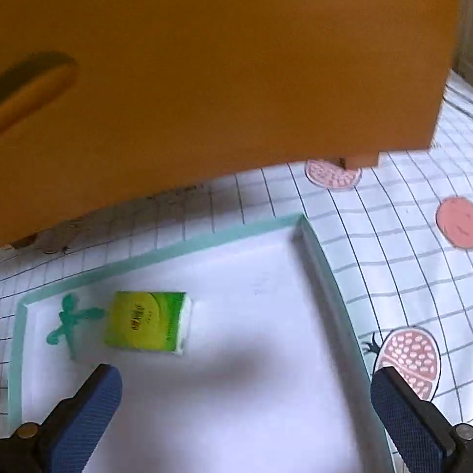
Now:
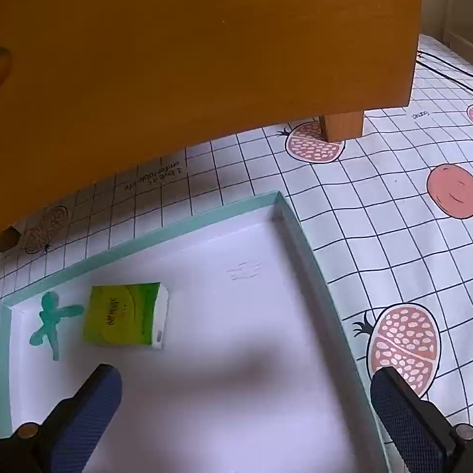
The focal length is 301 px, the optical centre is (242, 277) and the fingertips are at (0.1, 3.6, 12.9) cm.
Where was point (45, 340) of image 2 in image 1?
[62, 340]
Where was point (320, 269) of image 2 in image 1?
[339, 288]
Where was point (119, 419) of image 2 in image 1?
[120, 421]
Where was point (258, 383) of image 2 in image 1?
[271, 391]
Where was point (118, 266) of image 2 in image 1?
[141, 274]
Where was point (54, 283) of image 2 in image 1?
[75, 285]
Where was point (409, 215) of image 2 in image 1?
[417, 244]
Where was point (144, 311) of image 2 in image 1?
[170, 319]
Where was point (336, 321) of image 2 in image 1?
[351, 337]
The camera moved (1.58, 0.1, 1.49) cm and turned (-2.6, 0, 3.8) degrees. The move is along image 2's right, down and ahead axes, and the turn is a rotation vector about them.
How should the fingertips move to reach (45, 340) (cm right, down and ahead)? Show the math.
Same point in image 1: (62, 340)
Lens distortion: too large to triangulate
Estimated depth ~ 24.0 cm
Right of the camera ~ -19.0 cm
Down from the camera ~ 6.1 cm
From the fingertips = (right, down, depth) - fingertips = (-19.0, 6.1, 24.0) - (0.1, 3.6, 12.9) = (-19.1, 2.5, 11.1) cm
Would closing now pinch that exact spot? no
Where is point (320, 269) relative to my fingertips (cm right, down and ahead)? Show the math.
Same point in image 1: (339, 288)
Lens distortion: too large to triangulate
Estimated depth ~ 19.7 cm
Right of the camera = (x - centre x) * depth / focal length = (320 - 242) * 19.7 / 301 = 5.1 cm
Down from the camera = (y - centre y) * depth / focal length = (269 - 277) * 19.7 / 301 = -0.5 cm
From the fingertips = (right, down, depth) - fingertips = (5.1, -0.5, 19.7) - (0.1, 3.6, 12.9) = (5.0, -4.1, 6.8) cm
Would closing now pinch that exact spot? no
